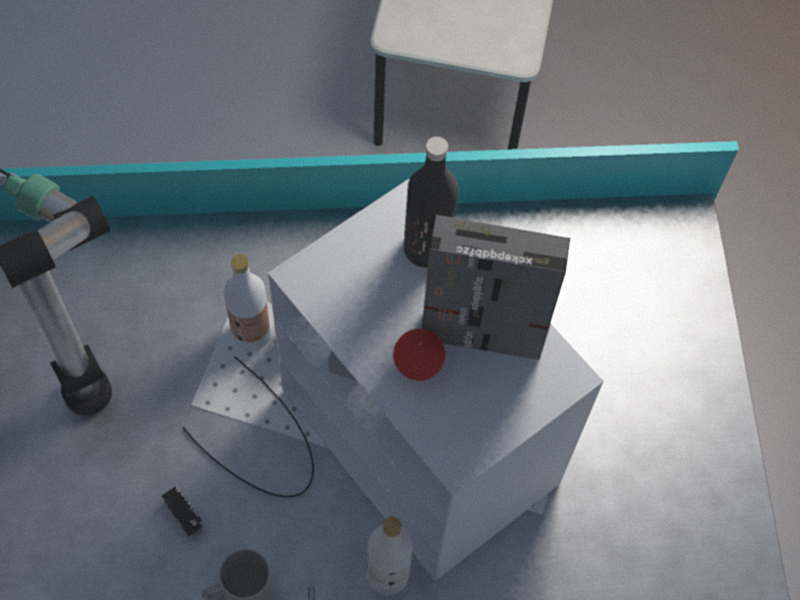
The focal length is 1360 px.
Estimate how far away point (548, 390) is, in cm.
208.6
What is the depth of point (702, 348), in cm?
267.5
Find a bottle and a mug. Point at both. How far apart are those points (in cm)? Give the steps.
Bottle: pixel (389, 557), depth ≈ 225.7 cm
Mug: pixel (243, 577), depth ≈ 244.3 cm
Offset across the image ≈ 27.3 cm
Depth offset = 244.3 - 225.7 = 18.6 cm
Straight-line distance = √(offset across the image² + depth offset²) = √(27.3² + 18.6²) = 33.0 cm
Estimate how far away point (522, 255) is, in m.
1.851
